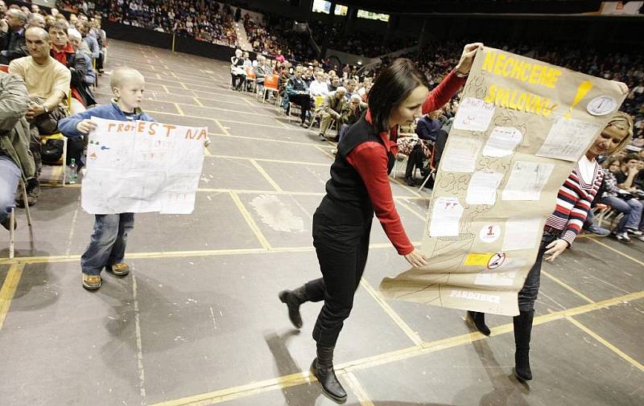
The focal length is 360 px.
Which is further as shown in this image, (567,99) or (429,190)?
(429,190)

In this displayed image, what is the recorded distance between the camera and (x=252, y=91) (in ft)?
44.9

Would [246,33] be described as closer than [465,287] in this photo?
No

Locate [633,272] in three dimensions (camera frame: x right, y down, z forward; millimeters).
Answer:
(4338, 976, 5066)

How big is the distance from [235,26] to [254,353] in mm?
29212

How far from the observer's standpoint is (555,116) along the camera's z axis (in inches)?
67.6

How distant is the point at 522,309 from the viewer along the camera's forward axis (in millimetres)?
2422

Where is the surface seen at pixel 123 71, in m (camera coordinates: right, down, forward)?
(-1.16, -0.77, 2.12)

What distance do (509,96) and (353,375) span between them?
5.90 ft

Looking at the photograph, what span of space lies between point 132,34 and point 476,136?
23.4 meters

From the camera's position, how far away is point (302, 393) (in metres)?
2.06

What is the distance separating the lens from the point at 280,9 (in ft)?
104

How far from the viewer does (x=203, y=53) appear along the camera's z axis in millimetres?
22172

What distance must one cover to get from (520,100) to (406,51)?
3125 cm

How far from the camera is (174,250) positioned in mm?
3109

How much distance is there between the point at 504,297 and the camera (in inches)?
82.0

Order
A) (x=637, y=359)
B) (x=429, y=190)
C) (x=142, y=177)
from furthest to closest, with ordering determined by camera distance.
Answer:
(x=429, y=190)
(x=637, y=359)
(x=142, y=177)

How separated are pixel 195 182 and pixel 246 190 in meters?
2.13

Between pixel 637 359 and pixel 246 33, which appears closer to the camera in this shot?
pixel 637 359

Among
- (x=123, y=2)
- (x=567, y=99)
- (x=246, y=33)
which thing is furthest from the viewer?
(x=246, y=33)

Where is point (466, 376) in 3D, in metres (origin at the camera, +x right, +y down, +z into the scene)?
(0.99, 1.19, 2.48)

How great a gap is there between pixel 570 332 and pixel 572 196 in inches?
68.4

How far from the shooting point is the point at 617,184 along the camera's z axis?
6887 mm
